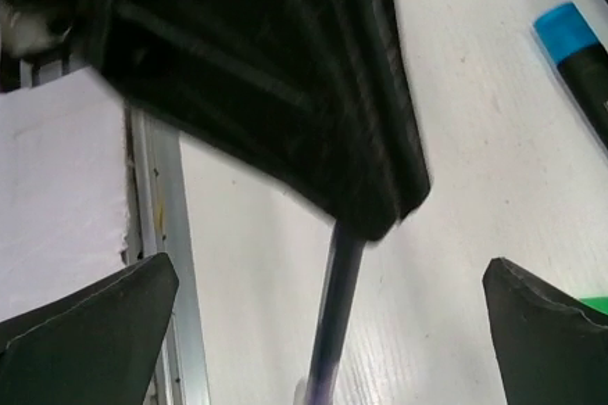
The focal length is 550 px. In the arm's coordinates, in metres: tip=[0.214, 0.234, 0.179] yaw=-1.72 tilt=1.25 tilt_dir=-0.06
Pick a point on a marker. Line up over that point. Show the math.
Marker: pixel (593, 78)
Spot straight below the gripper: (414, 341)
Offset right in the picture ~ 0.107 m
Offset up in the picture ~ 0.136 m
Picture right, in the arm's axes = (cos(yaw), sin(yaw)) = (cos(-1.72), sin(-1.72)) = (-0.149, -0.989)
Picture up, in the arm's axes = (-sin(yaw), cos(yaw)) = (0.989, -0.149)
Move = offset right * picture right + offset up * picture up = 0.107 * (-0.149, -0.989) + 0.136 * (0.989, -0.149) = (0.119, -0.126) m
New position = tip + move = (0.214, 0.234) + (0.119, -0.126) = (0.333, 0.108) m
Length of the move = sqrt(0.119**2 + (-0.126)**2) = 0.173 m
Lined up to begin with (within 0.02 m)? 0.173 >= 0.02, so no
